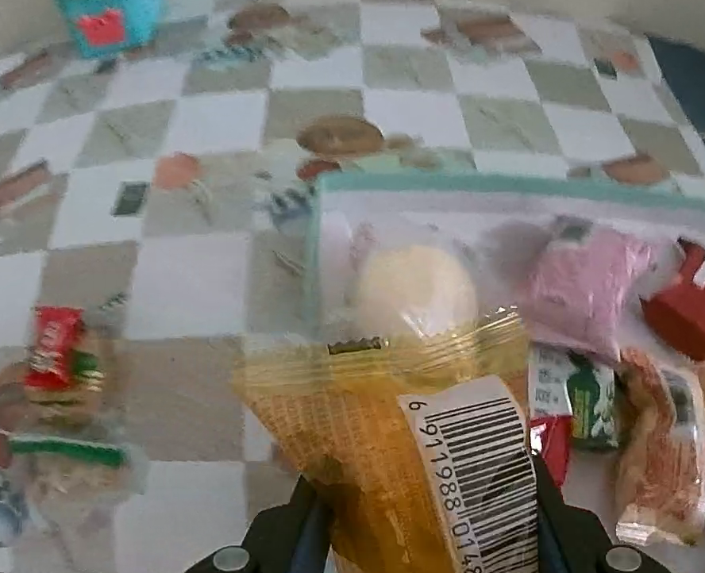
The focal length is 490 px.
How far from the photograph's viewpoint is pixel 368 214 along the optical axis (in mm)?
256

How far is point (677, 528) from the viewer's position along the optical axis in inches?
6.09

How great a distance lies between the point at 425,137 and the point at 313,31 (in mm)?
154

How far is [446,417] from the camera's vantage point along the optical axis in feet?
0.312

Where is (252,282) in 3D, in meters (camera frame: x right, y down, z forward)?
(-0.052, -0.003, 0.249)

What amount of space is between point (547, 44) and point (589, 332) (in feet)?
1.021

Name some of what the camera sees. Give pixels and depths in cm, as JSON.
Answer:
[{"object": "orange packet", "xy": [424, 513], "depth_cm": 8.6}]

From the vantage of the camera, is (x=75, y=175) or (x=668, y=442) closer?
(x=668, y=442)

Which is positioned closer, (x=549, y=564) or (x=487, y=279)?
(x=549, y=564)

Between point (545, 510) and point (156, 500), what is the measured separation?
17.8 centimetres

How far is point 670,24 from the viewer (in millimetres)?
409

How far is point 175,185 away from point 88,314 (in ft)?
0.304

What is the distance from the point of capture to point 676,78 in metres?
0.382

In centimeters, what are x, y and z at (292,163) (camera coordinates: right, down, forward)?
(-3.7, -7.5, 29.0)

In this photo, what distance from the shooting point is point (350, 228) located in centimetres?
24.9

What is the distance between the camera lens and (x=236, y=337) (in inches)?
9.22

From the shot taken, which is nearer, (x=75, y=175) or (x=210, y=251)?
(x=210, y=251)

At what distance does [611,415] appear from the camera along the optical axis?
18.8 cm
